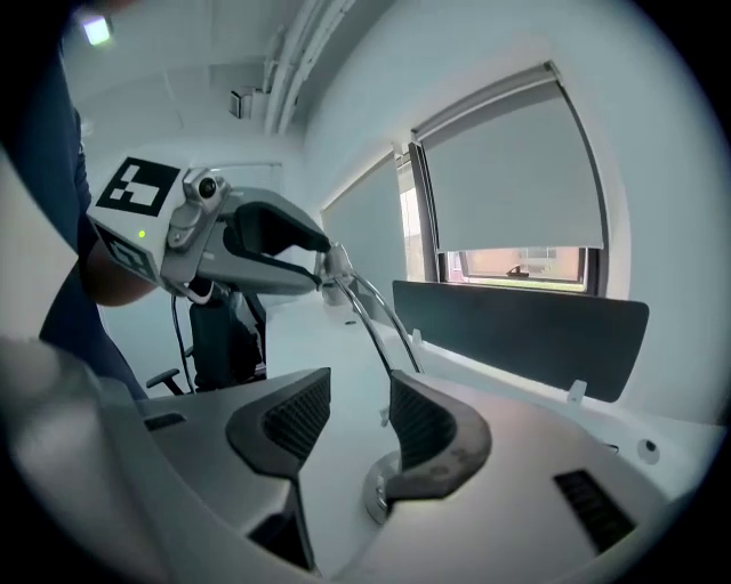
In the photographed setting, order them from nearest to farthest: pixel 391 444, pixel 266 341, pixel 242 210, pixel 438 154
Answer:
1. pixel 242 210
2. pixel 391 444
3. pixel 438 154
4. pixel 266 341

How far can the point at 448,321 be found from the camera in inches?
21.30

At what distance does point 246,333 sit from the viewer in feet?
3.86

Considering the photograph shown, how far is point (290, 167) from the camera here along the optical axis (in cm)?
168.0

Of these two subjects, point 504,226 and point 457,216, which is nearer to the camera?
point 504,226

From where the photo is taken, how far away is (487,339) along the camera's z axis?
0.43 metres

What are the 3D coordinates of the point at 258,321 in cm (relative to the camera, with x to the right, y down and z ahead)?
(-89.1, 26.9, 131.1)

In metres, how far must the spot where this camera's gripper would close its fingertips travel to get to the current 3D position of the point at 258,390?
0.06

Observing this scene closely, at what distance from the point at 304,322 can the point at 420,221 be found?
3.161 feet

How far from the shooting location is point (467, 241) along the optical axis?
69.2 centimetres

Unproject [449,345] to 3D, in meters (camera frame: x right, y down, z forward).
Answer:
(0.297, 0.196, 0.553)

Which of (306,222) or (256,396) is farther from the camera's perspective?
(306,222)

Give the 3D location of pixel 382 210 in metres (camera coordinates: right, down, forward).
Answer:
(0.110, -0.495, 1.022)

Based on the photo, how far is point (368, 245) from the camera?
120.9 centimetres

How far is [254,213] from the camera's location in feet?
0.47

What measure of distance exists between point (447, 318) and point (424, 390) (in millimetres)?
533

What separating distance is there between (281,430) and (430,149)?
42.30 inches

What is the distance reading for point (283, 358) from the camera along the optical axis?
0.67 m

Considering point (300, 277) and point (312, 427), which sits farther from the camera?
point (300, 277)

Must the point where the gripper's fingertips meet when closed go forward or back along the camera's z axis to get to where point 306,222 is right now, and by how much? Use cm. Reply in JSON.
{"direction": "forward", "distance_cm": 6.1}

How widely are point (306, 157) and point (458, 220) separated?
191.5cm

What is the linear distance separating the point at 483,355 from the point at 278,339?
94.8 centimetres

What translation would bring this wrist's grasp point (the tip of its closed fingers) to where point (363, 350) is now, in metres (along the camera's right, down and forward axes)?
(0.004, 0.203, 0.587)

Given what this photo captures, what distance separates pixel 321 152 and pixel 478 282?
1.72 m

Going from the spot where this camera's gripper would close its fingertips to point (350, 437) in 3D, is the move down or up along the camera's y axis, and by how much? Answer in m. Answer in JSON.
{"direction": "down", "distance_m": 0.272}

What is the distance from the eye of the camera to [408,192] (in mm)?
915

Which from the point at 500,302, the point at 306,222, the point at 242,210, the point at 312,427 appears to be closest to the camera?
the point at 312,427
